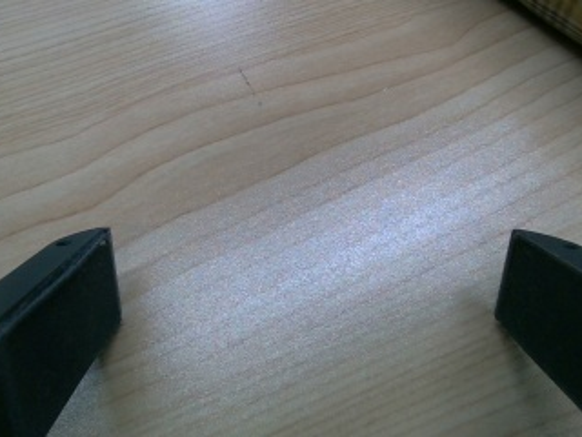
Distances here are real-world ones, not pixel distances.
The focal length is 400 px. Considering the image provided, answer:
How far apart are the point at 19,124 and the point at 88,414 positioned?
0.297 ft

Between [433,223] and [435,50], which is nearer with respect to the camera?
[433,223]

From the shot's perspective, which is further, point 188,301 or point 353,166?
point 353,166

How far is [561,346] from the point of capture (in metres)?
0.071

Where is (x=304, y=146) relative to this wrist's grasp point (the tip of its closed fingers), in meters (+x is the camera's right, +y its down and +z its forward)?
(0.000, -0.029, 0.006)

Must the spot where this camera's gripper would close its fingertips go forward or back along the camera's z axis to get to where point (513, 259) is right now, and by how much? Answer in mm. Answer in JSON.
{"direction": "back", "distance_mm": 33}

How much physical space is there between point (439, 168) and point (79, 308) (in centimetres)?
10.0

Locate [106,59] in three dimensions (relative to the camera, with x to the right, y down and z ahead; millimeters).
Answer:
(-64, -55, 134)

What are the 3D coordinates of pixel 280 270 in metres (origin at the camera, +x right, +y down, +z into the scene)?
(-0.003, 0.013, 0.102)

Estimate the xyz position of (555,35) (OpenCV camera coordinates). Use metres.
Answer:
(0.096, -0.066, 0.147)

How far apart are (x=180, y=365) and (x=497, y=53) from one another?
14.3cm

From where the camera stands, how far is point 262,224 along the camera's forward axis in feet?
0.352

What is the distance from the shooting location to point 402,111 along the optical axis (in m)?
0.127

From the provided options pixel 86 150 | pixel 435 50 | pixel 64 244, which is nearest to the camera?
pixel 64 244

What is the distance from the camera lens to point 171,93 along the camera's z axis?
0.128 m

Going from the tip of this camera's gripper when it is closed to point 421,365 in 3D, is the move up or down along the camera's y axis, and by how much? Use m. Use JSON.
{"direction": "down", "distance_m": 0.026}

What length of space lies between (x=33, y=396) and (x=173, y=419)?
3.4 cm

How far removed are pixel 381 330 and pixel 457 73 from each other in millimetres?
92

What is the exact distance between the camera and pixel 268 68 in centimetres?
13.4

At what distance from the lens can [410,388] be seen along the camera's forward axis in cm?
9.0

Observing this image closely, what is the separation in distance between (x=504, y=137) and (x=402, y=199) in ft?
0.135

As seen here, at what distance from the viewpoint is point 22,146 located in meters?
0.116

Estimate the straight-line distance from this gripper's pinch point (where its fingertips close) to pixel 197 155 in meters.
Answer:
0.042

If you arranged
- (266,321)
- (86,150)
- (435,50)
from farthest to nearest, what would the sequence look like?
(435,50) → (86,150) → (266,321)

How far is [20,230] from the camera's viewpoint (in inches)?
4.07

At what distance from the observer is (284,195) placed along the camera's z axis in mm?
112

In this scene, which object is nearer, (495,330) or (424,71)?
(495,330)
